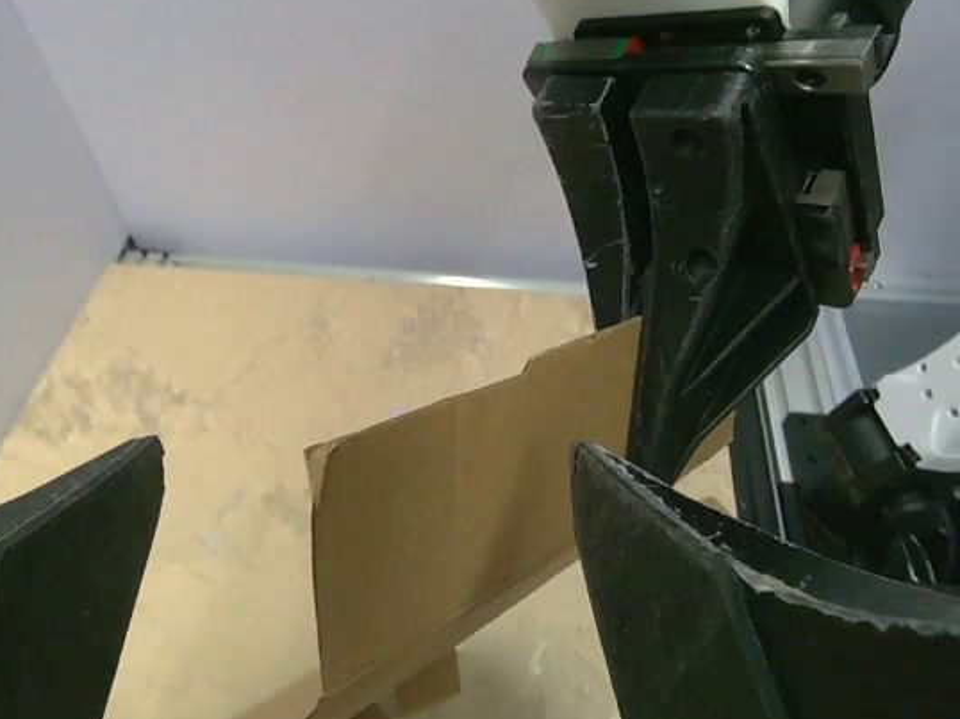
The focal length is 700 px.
side offset from the jaws to the cardboard at (443, 505)	right 0.018 meters
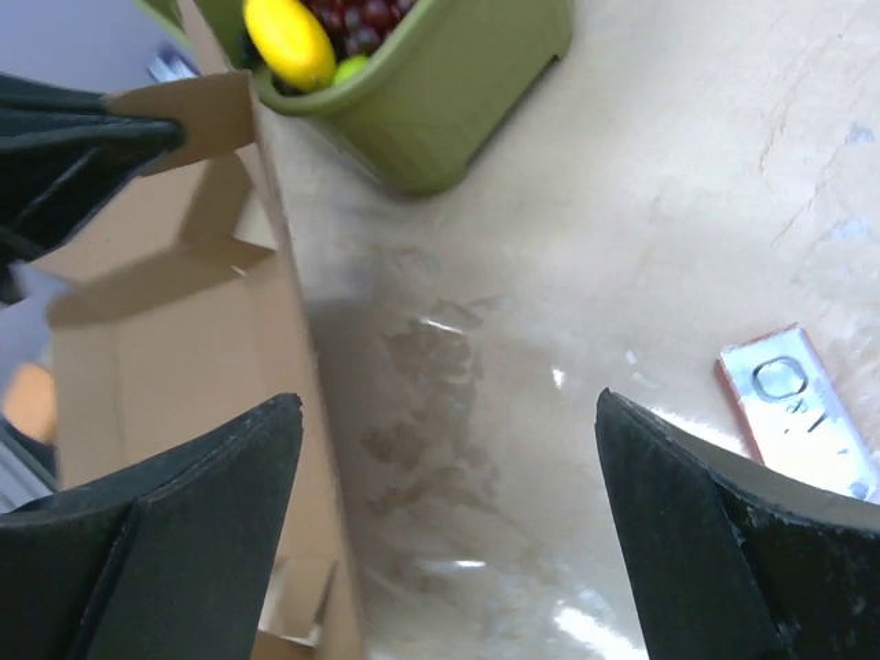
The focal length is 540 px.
side offset from the jaws to the green tub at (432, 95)	left 0.012 meters
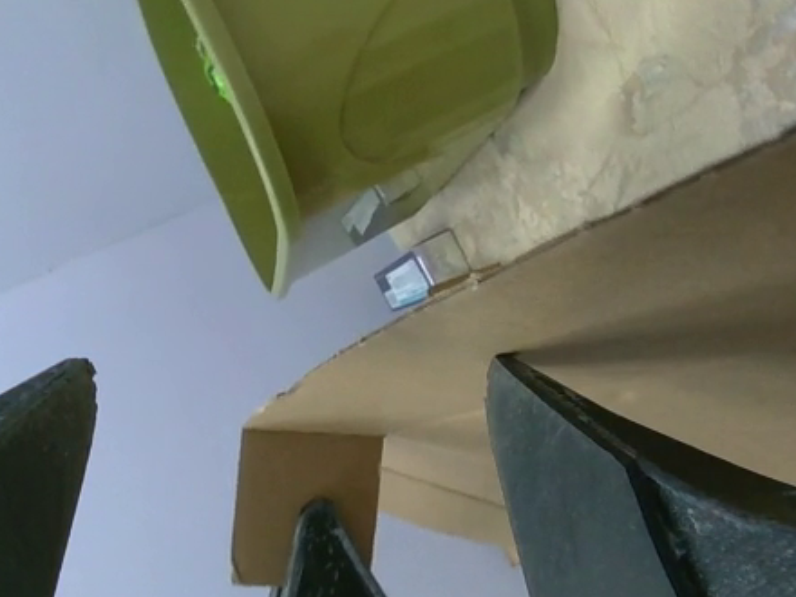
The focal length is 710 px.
side offset from the jaws to the green tub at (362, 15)	right 0.031 meters
